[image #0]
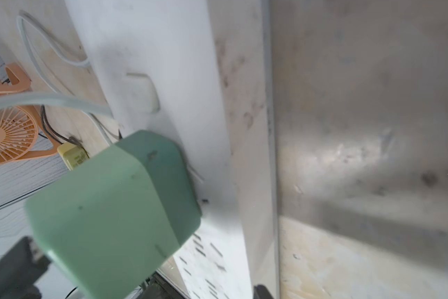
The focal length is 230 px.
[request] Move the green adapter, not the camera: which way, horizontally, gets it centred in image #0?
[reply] right
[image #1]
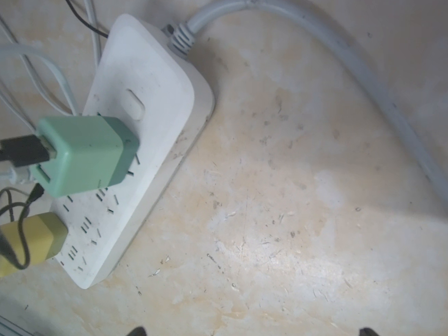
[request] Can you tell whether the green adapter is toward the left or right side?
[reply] left
